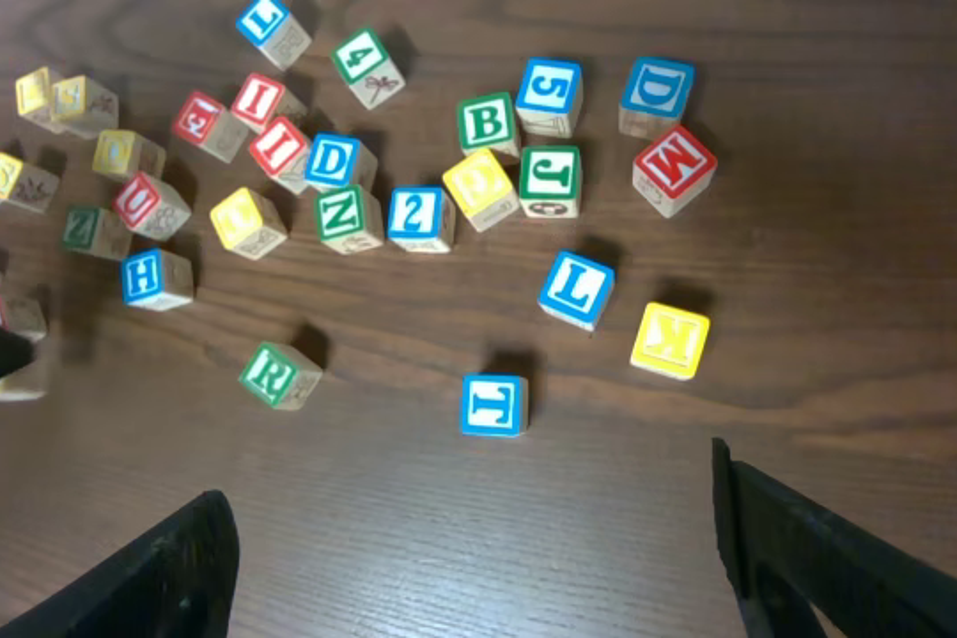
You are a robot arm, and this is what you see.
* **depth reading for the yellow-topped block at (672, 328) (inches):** 10.8
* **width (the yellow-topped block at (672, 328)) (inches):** 1.2
